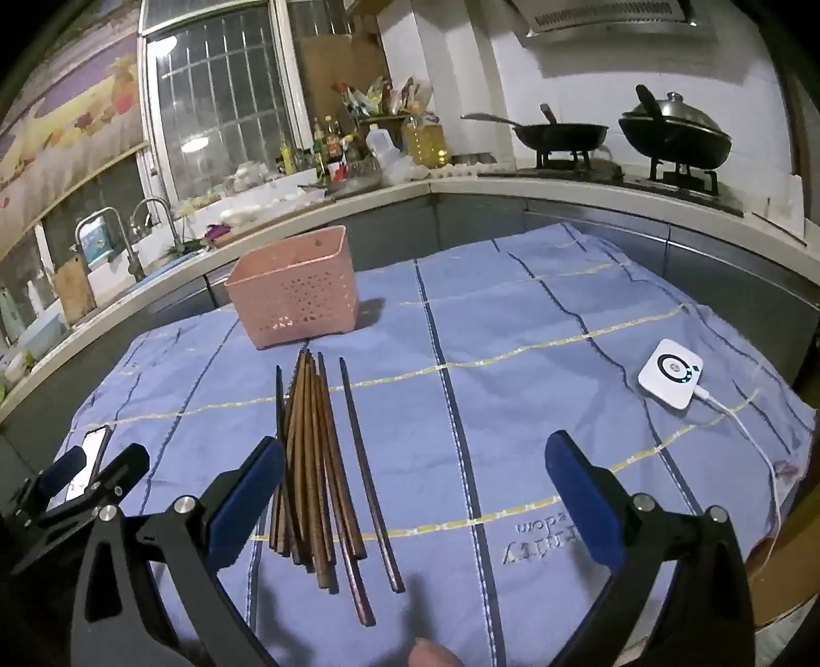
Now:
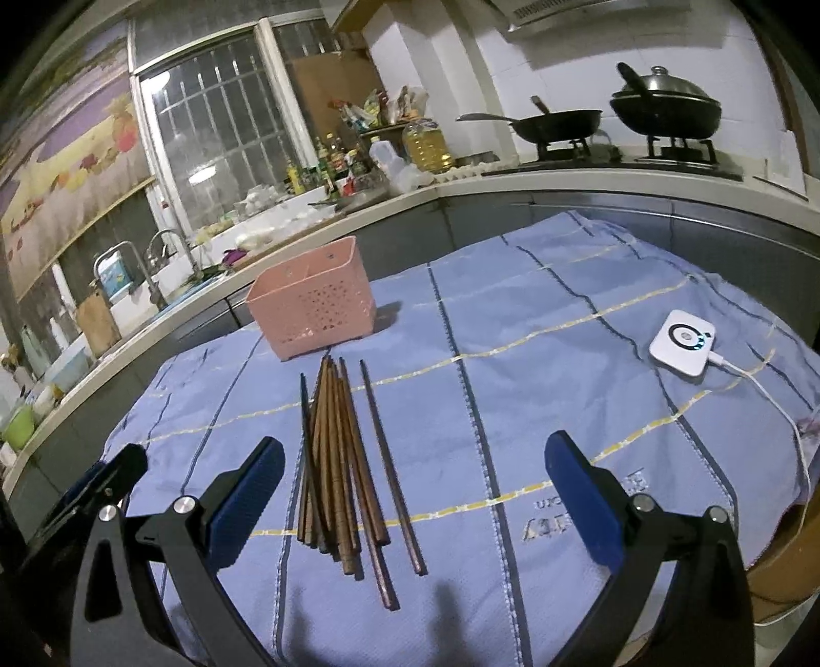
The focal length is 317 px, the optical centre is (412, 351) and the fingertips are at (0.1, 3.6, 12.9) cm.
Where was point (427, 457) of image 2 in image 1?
[407, 470]
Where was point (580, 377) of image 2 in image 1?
[567, 399]
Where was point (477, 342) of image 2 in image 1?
[464, 352]
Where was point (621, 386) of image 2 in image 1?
[609, 413]
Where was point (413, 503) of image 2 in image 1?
[390, 518]
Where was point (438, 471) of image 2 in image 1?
[418, 486]
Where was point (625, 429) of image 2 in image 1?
[610, 459]
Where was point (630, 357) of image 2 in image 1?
[619, 384]
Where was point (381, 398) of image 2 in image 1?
[360, 401]
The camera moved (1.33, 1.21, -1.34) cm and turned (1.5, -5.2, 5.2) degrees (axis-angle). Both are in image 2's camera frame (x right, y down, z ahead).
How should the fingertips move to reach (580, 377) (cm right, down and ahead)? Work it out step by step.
Match in image 1: (567, 399)
Lens distortion: large, but it mostly cancels out here
Corrected for the turn = (567, 399) rotated by (-1.5, 5.2, -5.2) degrees = (609, 394)
Disparity in x = 609 - 580 = 29 px
Pixels from centre = 609 - 412 = 197 px
Depth = (focal length · move right - pixels from centre · move ahead) / disparity = (317 · 1.33 - 197 · (-1.34)) / 29 = (421.61 - (-263.98)) / 29 = 685.59 / 29 = 23.6 cm
Right of the camera ≈ 13.9 cm
Down from the camera ≈ 2.1 cm
From the fingertips = (right, down, depth) - fingertips = (13.9, 2.1, 23.6) - (0.1, 3.6, 12.9) = (13.8, -1.5, 10.7) cm
Would closing now pinch that exact spot? no
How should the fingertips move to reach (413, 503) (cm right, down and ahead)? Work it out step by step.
Match in image 1: (390, 518)
Lens distortion: too large to triangulate
Estimated depth ≈ 20.8 cm
Right of the camera ≈ 0.1 cm
Down from the camera ≈ 10.9 cm
From the fingertips = (right, down, depth) - fingertips = (0.1, 10.9, 20.8) - (0.1, 3.6, 12.9) = (0.0, 7.3, 7.9) cm
Would closing now pinch that exact spot? no
